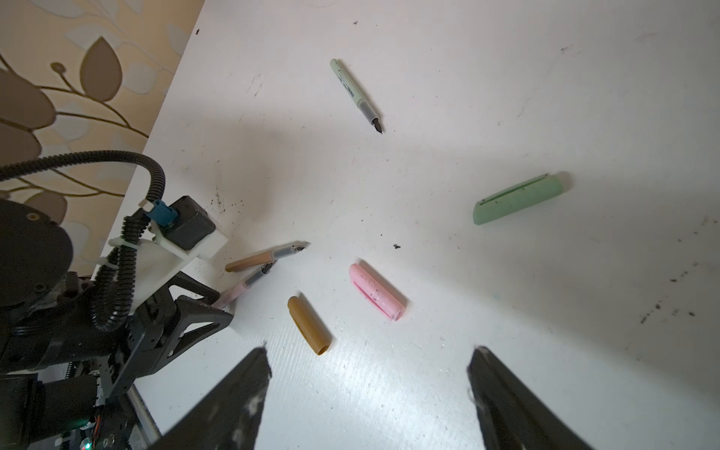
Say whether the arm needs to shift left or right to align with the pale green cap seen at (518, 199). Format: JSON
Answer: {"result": "right"}
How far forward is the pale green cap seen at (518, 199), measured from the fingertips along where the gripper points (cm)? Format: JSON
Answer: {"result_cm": 10.5}
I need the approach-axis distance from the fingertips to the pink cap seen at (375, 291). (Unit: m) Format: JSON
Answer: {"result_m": 0.100}
